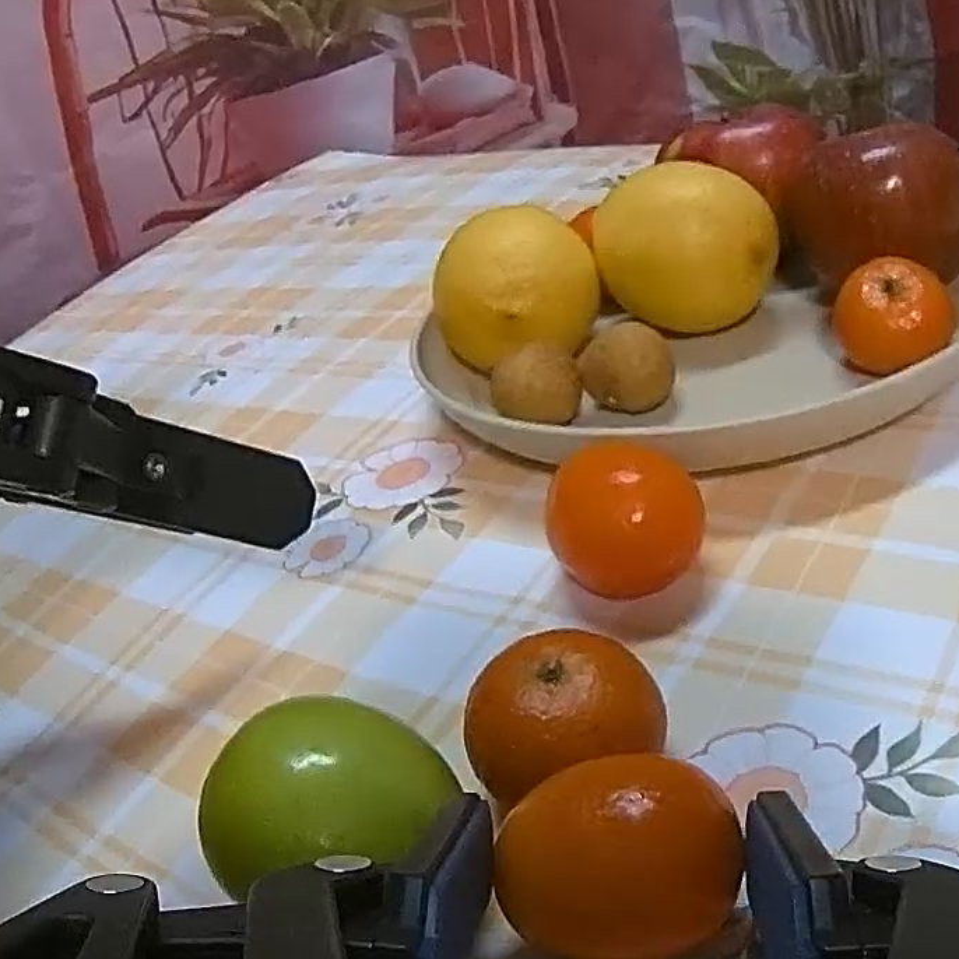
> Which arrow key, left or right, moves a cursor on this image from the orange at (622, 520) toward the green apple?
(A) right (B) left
(B)
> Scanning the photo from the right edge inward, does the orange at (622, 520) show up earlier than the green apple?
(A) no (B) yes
(B)
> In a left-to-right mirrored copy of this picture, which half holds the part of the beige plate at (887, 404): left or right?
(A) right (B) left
(B)
